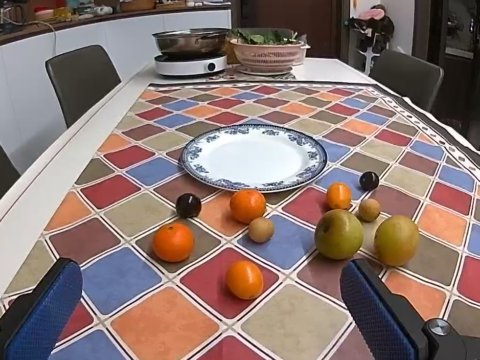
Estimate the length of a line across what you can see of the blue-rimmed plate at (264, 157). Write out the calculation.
True span ~ 21.7 cm
Edge pixels: (182, 153), (327, 161)
Apparent span = sqrt((327 - 182)**2 + (161 - 153)**2) = 145 px
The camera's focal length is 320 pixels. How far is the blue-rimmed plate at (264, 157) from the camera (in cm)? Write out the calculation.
Depth = focal length * true span / apparent span = 320 * 21.7 / 145 = 47.9 cm
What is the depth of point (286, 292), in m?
0.26
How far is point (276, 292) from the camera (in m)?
0.26
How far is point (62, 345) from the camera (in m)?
0.21
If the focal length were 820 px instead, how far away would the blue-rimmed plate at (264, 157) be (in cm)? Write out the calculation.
Depth = focal length * true span / apparent span = 820 * 21.7 / 145 = 122.7 cm
